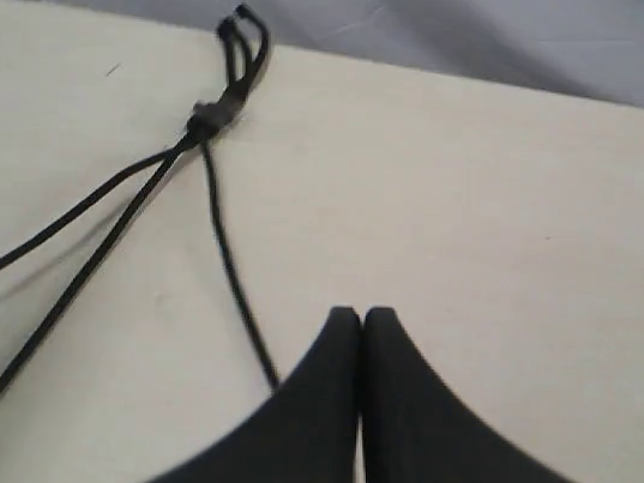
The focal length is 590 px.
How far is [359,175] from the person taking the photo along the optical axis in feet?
1.472

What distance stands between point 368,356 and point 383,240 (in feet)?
1.054

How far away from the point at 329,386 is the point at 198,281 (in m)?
0.329

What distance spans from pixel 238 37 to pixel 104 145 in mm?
160

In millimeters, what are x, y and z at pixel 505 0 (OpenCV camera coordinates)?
(243, -320, 761)

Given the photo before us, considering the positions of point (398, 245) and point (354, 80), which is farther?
point (354, 80)

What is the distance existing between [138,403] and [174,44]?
0.335m

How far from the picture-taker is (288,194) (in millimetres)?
441

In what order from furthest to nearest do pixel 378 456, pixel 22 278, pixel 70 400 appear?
pixel 22 278, pixel 70 400, pixel 378 456

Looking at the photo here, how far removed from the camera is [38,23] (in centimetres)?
57.1

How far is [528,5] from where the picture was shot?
2.473 ft

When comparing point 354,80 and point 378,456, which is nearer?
point 378,456

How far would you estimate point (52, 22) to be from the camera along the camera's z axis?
572 millimetres

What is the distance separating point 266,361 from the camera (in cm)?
36.7

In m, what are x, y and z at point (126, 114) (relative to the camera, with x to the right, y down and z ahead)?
(-0.163, -0.106, 0.496)

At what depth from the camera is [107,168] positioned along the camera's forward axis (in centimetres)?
46.2

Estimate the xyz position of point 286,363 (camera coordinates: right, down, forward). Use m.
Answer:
(-0.022, 0.074, 0.368)

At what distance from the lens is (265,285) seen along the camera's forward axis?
1.308 ft

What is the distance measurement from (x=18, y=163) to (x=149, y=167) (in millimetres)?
102

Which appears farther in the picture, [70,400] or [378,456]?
[70,400]

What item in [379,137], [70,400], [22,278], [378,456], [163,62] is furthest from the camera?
[163,62]

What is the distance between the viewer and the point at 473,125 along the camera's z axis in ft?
1.559

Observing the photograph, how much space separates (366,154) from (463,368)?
18.4 centimetres
